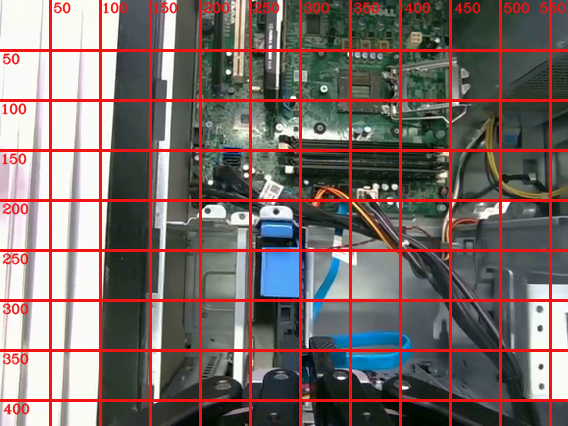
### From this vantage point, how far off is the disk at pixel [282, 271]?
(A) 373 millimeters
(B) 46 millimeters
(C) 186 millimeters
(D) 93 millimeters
(C) 186 millimeters

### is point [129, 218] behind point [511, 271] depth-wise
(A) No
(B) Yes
(A) No

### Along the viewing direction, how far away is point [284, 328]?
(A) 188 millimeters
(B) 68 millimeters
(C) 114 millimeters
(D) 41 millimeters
(A) 188 millimeters

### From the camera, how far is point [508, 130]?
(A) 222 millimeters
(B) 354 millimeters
(B) 354 millimeters

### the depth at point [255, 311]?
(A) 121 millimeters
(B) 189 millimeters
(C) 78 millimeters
(B) 189 millimeters

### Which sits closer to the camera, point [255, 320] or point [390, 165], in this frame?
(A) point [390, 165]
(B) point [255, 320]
(B) point [255, 320]

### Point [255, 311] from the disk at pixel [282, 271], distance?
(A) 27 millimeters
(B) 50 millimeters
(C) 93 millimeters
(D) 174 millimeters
(A) 27 millimeters

